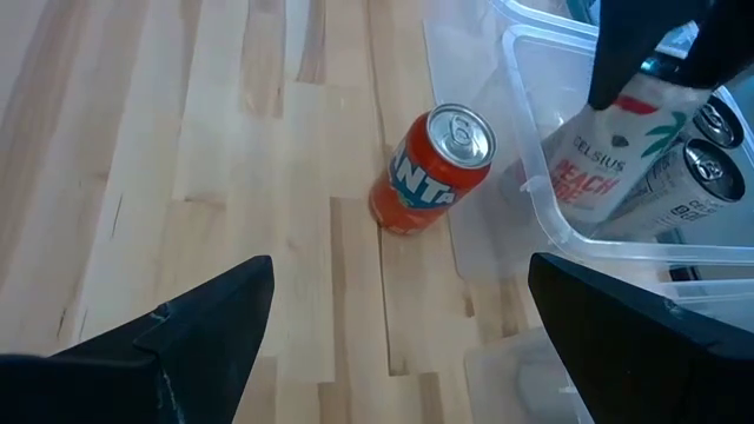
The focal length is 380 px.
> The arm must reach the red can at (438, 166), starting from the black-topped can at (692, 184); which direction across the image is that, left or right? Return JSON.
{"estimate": "left"}
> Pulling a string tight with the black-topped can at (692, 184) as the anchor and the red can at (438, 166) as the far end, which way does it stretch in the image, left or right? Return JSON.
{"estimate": "left"}
